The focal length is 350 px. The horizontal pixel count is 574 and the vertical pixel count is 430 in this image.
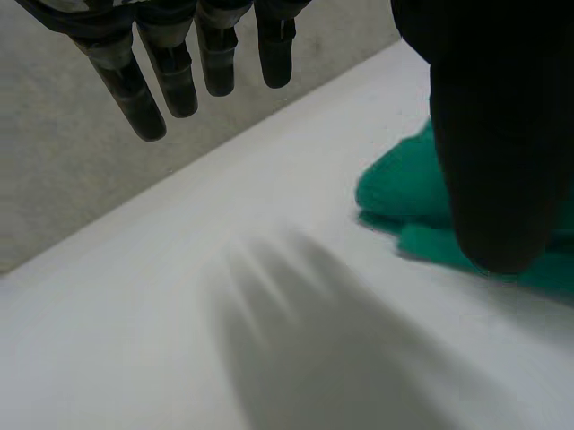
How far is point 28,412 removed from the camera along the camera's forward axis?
294mm

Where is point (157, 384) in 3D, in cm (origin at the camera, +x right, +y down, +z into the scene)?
(-9.4, 12.1, 25.2)

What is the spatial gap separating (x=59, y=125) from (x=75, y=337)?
383 mm

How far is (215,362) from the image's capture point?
0.244 m

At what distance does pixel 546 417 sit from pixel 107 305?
38.6 centimetres

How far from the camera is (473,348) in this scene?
0.177 meters

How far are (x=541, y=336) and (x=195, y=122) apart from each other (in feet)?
2.024

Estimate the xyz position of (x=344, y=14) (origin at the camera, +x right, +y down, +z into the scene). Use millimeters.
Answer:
(115, -412, 707)

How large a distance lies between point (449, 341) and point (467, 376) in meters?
0.020

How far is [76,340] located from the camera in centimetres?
35.1

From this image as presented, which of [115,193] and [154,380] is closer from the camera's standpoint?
[154,380]

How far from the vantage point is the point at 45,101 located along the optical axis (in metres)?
0.555

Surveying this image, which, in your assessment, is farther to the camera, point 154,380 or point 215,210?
point 215,210

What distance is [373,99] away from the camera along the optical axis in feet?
1.690

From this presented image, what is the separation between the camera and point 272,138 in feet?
1.886

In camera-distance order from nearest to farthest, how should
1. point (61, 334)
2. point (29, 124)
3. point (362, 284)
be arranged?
point (362, 284)
point (61, 334)
point (29, 124)

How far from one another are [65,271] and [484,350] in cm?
53.4

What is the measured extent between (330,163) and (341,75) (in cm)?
40.9

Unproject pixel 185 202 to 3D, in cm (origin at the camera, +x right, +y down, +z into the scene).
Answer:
(-15.3, -2.4, 52.5)

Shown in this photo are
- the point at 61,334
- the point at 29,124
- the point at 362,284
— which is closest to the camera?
the point at 362,284

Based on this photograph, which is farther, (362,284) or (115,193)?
(115,193)

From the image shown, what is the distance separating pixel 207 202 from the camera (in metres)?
0.489

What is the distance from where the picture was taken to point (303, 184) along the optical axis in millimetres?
400
